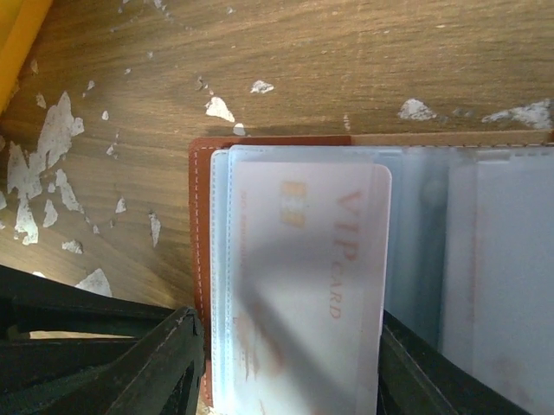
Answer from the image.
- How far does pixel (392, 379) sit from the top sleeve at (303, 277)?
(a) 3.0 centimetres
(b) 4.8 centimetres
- (a)
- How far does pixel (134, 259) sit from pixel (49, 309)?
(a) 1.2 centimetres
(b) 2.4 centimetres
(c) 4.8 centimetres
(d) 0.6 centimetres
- (c)
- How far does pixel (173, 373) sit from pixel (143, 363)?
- 1.6 centimetres.
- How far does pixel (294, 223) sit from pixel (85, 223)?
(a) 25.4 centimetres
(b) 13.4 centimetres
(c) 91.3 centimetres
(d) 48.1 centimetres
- (b)
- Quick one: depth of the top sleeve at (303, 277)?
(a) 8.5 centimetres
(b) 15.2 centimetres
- (a)
